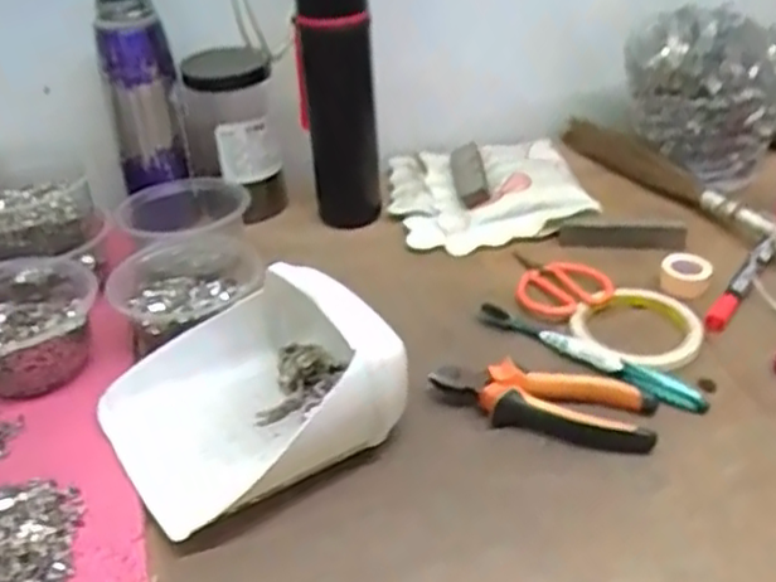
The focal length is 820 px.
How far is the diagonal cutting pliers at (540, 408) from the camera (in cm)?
55.8
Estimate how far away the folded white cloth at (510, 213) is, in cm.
82.8
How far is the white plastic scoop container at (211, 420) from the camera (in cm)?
53.7
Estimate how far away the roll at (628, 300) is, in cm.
63.9
